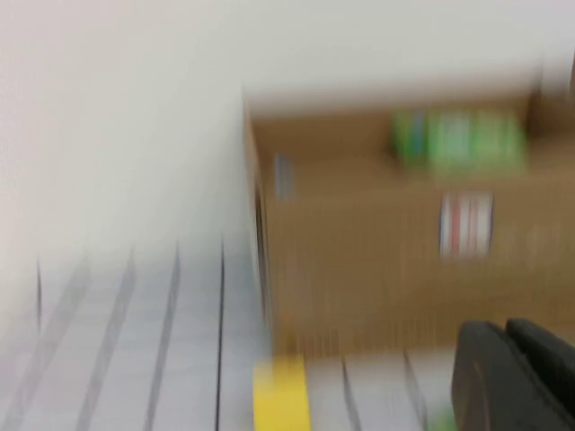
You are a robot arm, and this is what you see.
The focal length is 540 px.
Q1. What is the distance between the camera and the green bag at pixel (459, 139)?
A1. Roughly 51.3 cm from the viewpoint.

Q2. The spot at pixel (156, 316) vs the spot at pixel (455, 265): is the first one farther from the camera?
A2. Yes.

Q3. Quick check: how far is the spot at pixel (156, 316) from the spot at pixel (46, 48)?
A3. I get 27.1 cm.

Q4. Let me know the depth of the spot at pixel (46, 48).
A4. 51.1 cm from the camera.

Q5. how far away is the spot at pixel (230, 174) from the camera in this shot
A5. It's about 58.5 cm away.

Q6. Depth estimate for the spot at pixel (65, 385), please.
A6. I'd say 42.5 cm.

